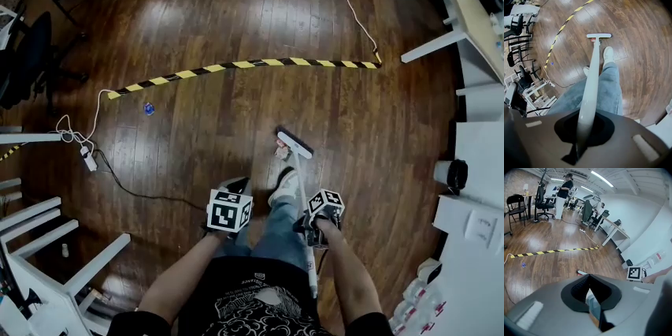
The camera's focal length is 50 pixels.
From the viewpoint, pixel column 555, row 84 is farther than the trash near column 593, row 40 by approximately 0.647 metres.
From the viewpoint, pixel column 561, row 72 is farther than pixel column 622, row 73 by approximately 0.309 metres.
From the viewpoint, pixel column 579, row 66 is farther than pixel column 614, row 56 by approximately 0.192 metres.
The photo places pixel column 588, row 46 at a depth of 0.487 metres.
The photo places pixel column 617, row 65 at a depth of 0.497 metres.
Taking depth into account, pixel column 614, row 56 and the trash near column 593, row 40 are 0.292 metres apart.
